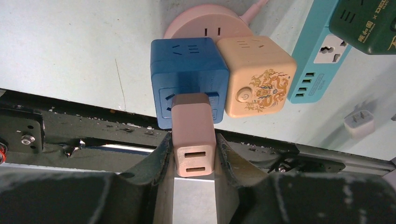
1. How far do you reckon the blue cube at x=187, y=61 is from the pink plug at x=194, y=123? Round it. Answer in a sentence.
The estimated distance from the pink plug at x=194, y=123 to the blue cube at x=187, y=61 is 5 cm.
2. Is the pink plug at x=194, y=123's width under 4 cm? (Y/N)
Y
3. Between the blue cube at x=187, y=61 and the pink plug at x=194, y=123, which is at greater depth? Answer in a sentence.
Out of the blue cube at x=187, y=61 and the pink plug at x=194, y=123, the one further from the camera is the blue cube.
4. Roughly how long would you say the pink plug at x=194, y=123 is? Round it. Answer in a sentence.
The object referred to as the pink plug at x=194, y=123 is roughly 5 cm long.
